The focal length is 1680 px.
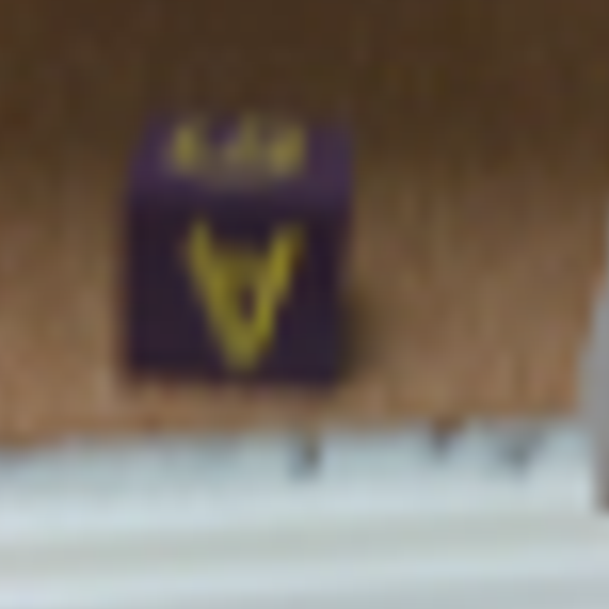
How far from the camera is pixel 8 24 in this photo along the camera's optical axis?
1.367 ft

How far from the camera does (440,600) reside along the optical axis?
23.5 centimetres

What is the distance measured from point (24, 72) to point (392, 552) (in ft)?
0.612

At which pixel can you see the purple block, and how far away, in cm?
(248, 280), 24.6 cm

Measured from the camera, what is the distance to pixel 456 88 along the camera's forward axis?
39.0 cm

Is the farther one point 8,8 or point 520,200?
point 8,8

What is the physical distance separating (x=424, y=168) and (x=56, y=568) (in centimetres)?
14.1

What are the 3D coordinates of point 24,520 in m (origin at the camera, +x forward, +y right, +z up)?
(0.241, -0.040, -0.031)

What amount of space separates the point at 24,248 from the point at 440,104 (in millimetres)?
119

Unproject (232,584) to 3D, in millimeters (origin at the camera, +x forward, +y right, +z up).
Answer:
(232, -10, -39)

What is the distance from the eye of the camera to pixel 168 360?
0.833 ft

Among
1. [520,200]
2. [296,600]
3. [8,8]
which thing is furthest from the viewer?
[8,8]

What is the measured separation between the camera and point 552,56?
0.417m

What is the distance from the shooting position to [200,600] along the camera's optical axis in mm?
230

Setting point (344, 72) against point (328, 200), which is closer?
point (328, 200)

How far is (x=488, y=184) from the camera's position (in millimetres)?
337

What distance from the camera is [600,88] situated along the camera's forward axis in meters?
0.397

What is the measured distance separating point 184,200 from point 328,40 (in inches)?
7.34
